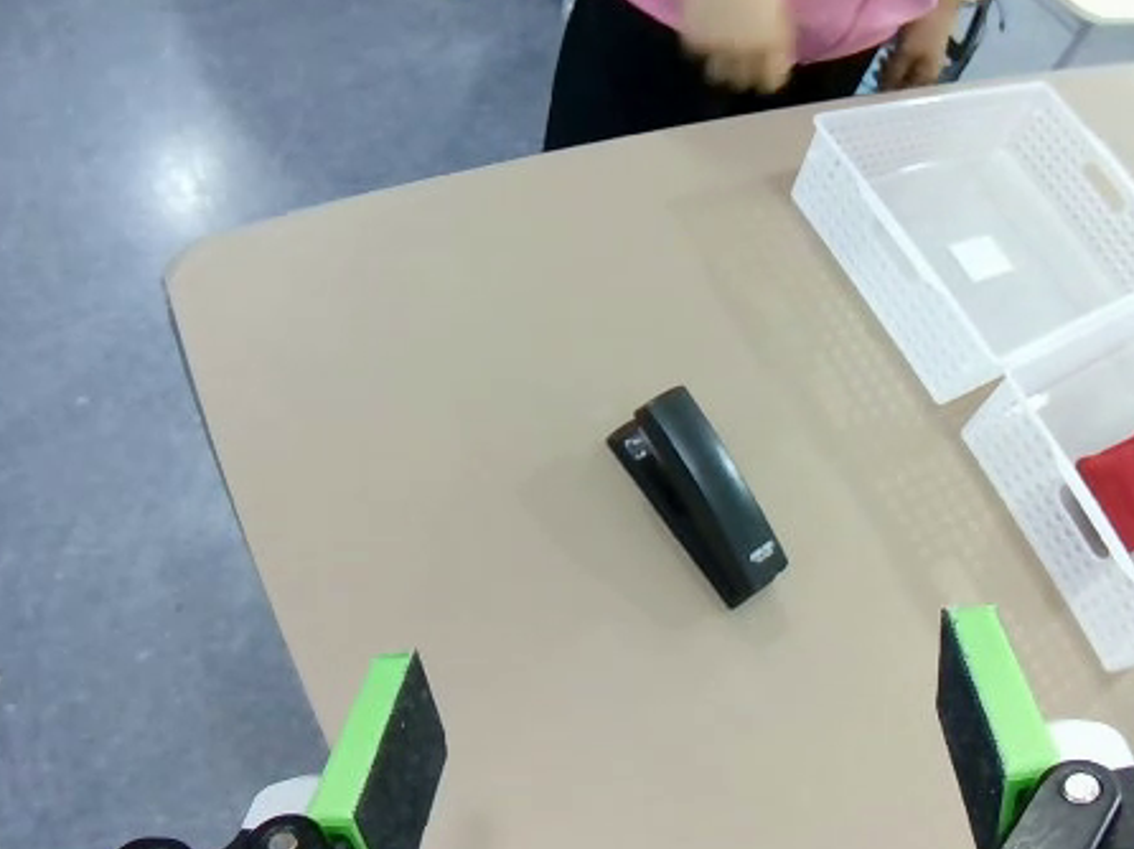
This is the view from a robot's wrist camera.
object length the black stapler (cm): 11.2
